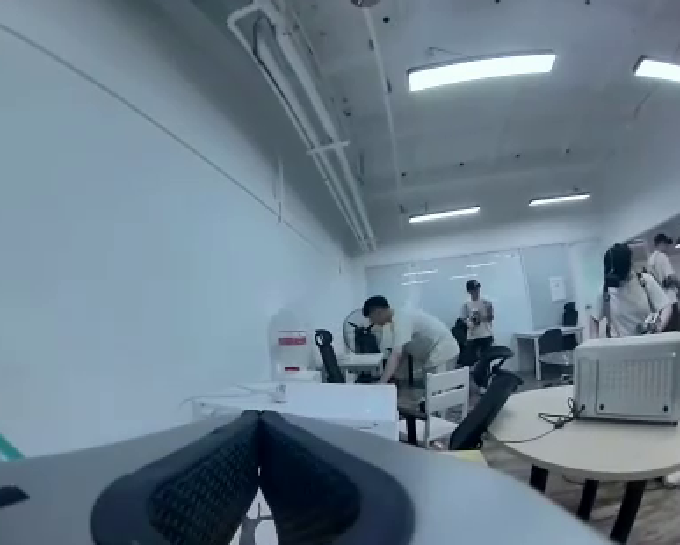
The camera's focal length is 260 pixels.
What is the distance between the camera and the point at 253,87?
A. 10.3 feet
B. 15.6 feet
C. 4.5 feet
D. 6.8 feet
D

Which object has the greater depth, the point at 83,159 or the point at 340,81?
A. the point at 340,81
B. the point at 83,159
A

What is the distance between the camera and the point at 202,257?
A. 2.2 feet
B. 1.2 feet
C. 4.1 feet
C

